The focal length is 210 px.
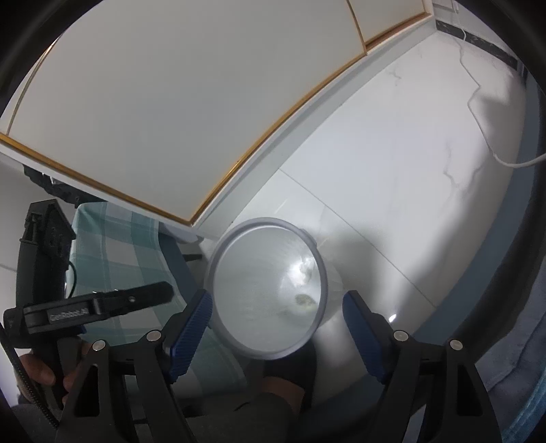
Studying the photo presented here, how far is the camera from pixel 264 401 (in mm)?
267

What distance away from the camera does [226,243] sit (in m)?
0.33

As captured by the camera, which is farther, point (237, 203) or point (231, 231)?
point (237, 203)

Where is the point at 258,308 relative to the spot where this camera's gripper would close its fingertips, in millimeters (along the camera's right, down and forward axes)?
(-42, 111, 282)

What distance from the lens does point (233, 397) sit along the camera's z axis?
0.27m

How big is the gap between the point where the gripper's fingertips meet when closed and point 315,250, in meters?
0.13

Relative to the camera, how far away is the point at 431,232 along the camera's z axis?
1.231 feet

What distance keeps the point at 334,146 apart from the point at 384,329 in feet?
1.85

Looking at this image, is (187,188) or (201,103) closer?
(201,103)

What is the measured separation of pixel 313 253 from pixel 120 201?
1.342ft

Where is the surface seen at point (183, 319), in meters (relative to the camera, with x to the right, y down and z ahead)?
(-0.042, 0.037, 0.081)

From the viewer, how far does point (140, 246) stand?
16.43 inches

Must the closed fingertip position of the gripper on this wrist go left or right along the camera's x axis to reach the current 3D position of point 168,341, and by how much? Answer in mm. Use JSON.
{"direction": "left", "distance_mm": 44}

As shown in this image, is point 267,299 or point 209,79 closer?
point 209,79

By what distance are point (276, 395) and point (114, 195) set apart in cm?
50.2

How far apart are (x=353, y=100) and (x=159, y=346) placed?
29.48 inches

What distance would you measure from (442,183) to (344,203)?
0.26m

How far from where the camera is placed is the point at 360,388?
308mm

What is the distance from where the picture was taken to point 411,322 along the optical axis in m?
0.35

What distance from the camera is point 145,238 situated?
17.76 inches

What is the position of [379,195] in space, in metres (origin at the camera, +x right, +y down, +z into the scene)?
(0.242, -0.098, 0.456)

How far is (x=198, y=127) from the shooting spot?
37.9 centimetres

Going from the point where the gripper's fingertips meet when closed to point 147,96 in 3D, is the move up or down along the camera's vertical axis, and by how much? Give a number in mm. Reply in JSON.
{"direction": "up", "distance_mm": 289}

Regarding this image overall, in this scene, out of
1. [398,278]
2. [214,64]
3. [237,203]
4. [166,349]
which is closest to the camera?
[166,349]

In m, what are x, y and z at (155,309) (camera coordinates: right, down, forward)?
(-0.219, 0.131, 0.315)

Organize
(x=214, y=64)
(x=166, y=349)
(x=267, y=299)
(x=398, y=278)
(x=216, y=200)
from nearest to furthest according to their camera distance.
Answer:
(x=166, y=349) < (x=214, y=64) < (x=398, y=278) < (x=267, y=299) < (x=216, y=200)

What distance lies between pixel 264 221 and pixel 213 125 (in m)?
0.27
